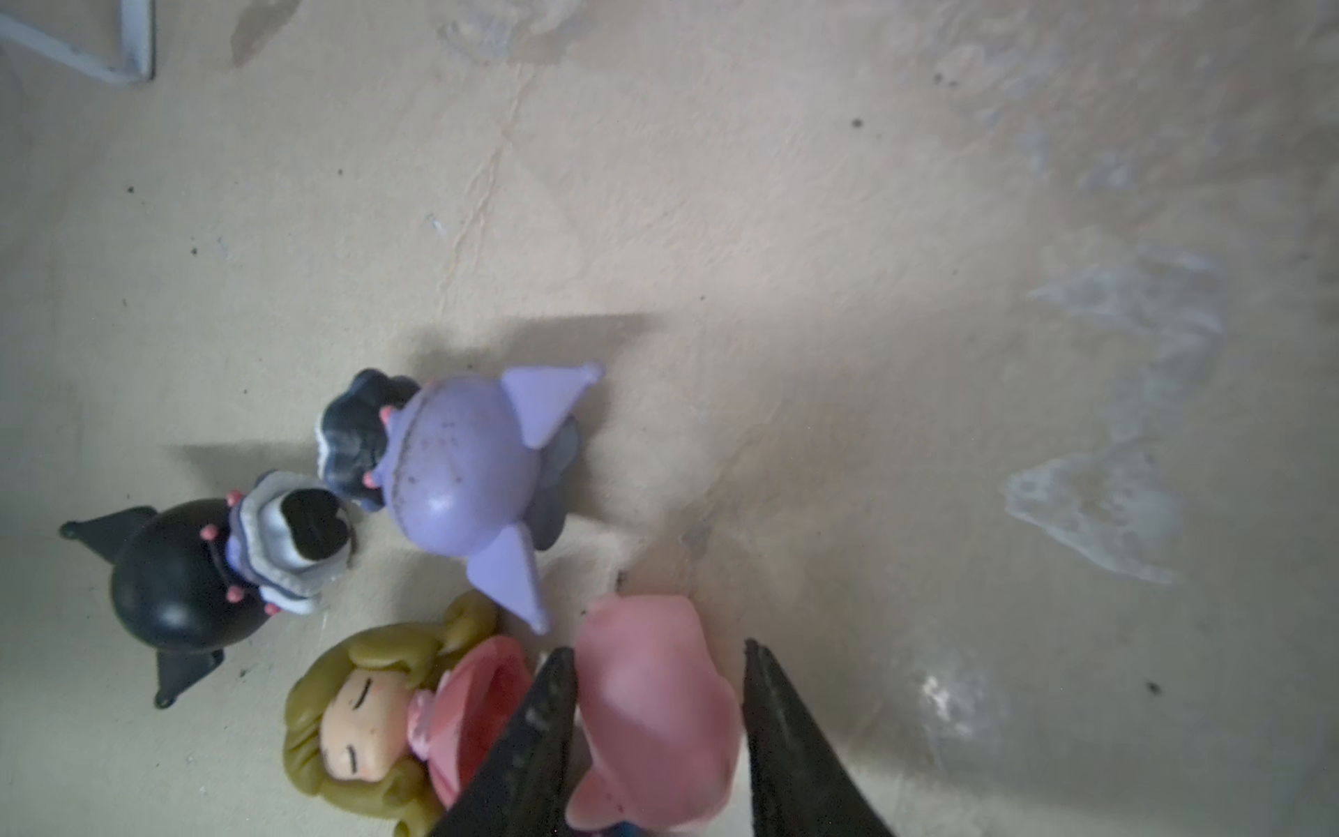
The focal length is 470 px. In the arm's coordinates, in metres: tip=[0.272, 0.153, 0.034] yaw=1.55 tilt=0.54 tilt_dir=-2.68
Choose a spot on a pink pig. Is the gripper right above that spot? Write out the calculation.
Pink pig: pixel (662, 719)
Spot straight below the gripper: (657, 681)
Gap right in the picture ≈ 0.002 m
Gap up in the picture ≈ -0.003 m
Picture right, in the arm's axes = (cos(yaw), sin(yaw)) = (cos(1.55), sin(1.55)) = (0.021, 1.000)
Picture up, in the arm's axes = (-sin(yaw), cos(yaw)) = (-1.000, 0.021)
Move = gap right × picture right + gap up × picture up = 0.002 × (0.021, 1.000) + (-0.003) × (-1.000, 0.021) = (0.003, 0.002) m
New position = tip + move = (0.272, 0.153) + (0.003, 0.002) = (0.275, 0.155) m
Length of the move = √(0.003² + 0.002²) = 0.004 m
Lined up (within 0.02 m)? 0.004 < 0.02, so yes
